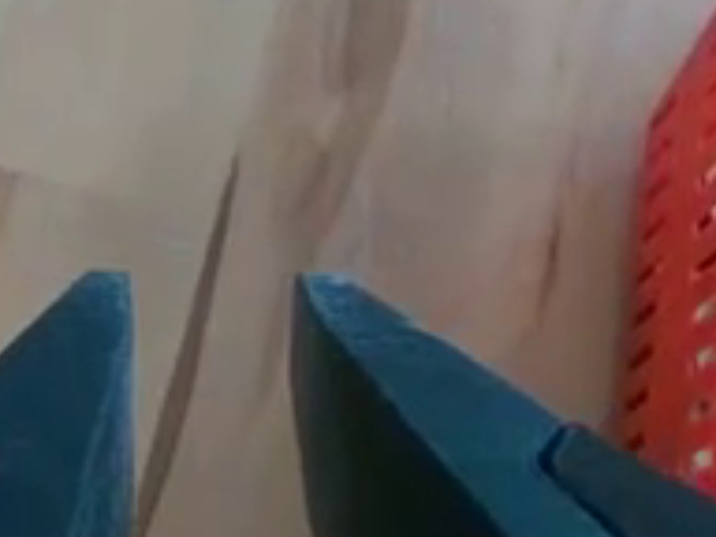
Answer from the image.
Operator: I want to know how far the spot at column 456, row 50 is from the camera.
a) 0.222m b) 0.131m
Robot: a)
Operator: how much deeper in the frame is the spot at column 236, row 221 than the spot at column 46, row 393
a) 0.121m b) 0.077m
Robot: a)
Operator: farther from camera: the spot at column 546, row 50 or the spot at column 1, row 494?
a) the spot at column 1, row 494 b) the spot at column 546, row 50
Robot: b)
